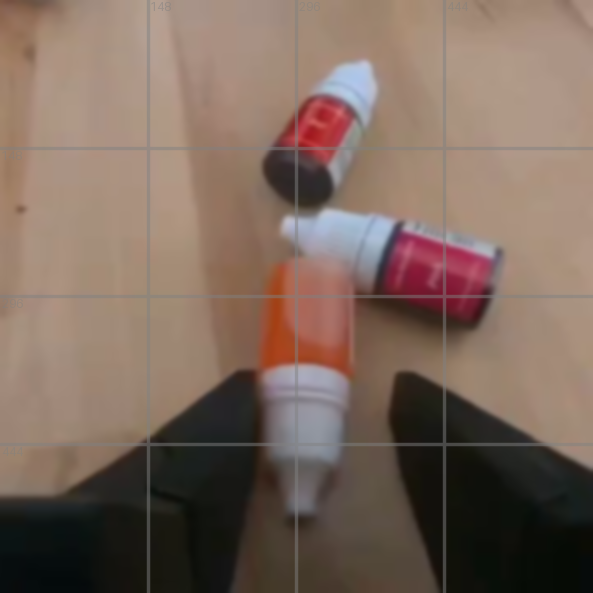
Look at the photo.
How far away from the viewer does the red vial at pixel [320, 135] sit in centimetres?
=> 12.3 cm
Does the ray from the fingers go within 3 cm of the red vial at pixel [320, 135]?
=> No
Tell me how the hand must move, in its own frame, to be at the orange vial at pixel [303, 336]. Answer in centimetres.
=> Left 0.7 cm, up 1.6 cm and back 0.8 cm
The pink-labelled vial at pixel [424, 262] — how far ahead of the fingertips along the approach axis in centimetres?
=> 0.7 cm
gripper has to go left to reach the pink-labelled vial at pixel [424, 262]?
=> No
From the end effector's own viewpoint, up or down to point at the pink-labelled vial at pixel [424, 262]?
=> Up
